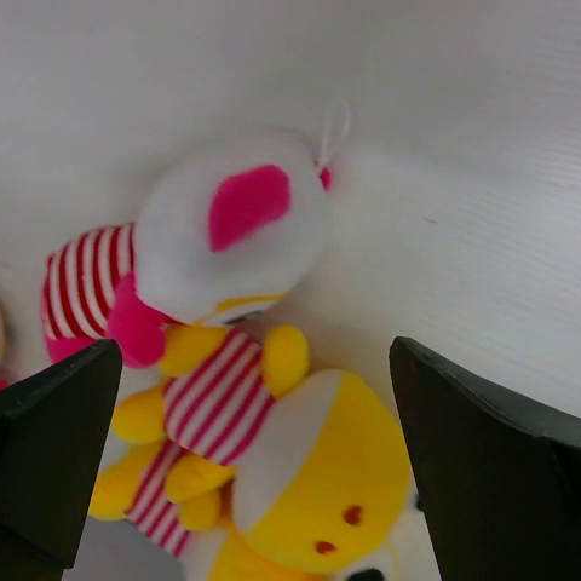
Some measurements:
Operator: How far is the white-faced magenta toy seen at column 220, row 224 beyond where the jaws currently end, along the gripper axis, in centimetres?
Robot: Approx. 5.4 centimetres.
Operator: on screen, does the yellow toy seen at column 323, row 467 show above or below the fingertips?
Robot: Below.
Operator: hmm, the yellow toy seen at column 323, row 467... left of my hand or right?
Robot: Right.
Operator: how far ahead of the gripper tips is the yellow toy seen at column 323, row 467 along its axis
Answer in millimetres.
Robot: Approx. 7 millimetres.
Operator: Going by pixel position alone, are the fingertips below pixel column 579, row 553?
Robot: No.
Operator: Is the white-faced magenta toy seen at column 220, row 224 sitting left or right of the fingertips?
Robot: Left.
